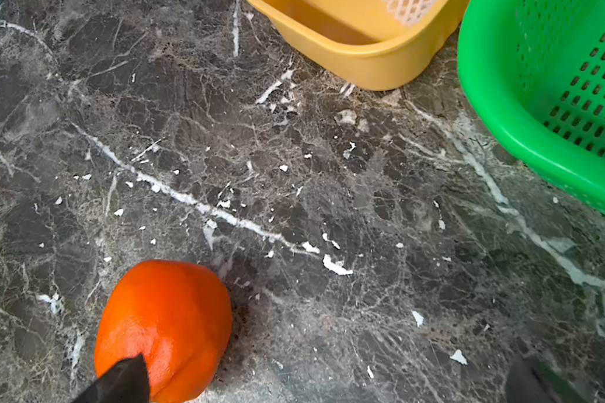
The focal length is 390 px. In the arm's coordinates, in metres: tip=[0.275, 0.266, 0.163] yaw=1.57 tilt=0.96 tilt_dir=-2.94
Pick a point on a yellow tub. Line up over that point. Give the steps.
Yellow tub: pixel (375, 71)
Where the gripper would land: (396, 372)
Error right in the image ≈ 0.004 m
Error up in the image ≈ 0.162 m
Image right, in the arm's axes = (cos(yaw), sin(yaw)) = (cos(1.57), sin(1.57)) = (0.001, 1.000)
Image up, in the arm's axes = (-sin(yaw), cos(yaw)) = (-1.000, 0.001)
Move = error right × image right + error up × image up = 0.004 × (0.001, 1.000) + 0.162 × (-1.000, 0.001) = (-0.162, 0.004) m
Goal = tip + move = (0.275, 0.266) + (-0.162, 0.004) = (0.113, 0.270) m
Distance to move = √((-0.162)² + 0.004²) = 0.162 m
Lined up before the move (within 0.02 m)? 0.162 ≥ 0.02, so no
